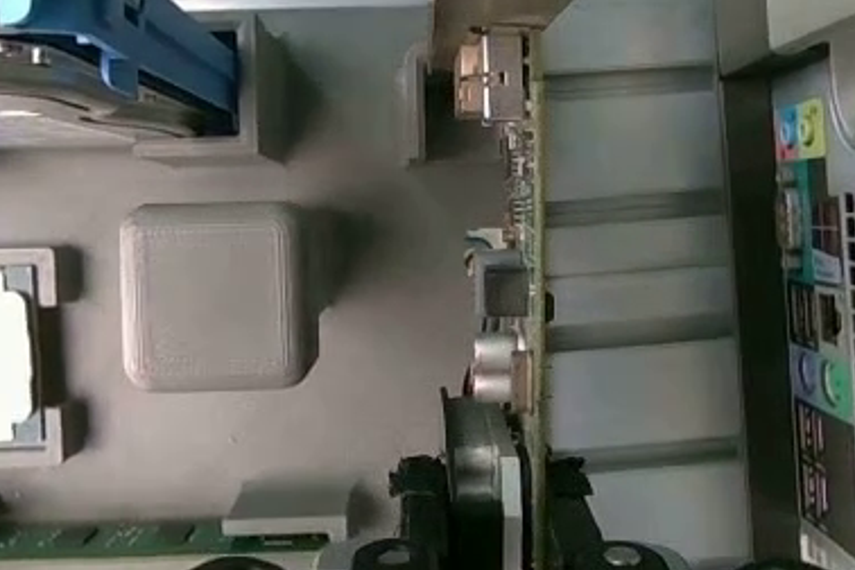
Tell me the distance from the viewpoint to the grey block located at <222, 315>. [cm]
Answer: 13.6
Is the breadth of the grey block located at <222, 315> smaller than 1.5 centimeters?
Answer: No
